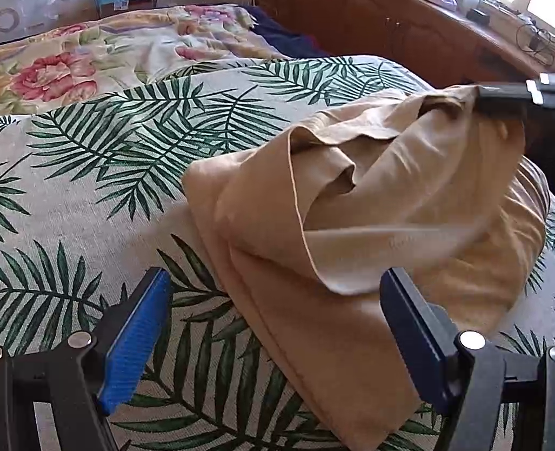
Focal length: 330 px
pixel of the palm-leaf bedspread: (68, 177)
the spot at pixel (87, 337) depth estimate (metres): 0.07
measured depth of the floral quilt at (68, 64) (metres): 0.72
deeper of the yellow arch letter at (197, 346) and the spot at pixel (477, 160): not in view
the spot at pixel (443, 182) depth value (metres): 0.17
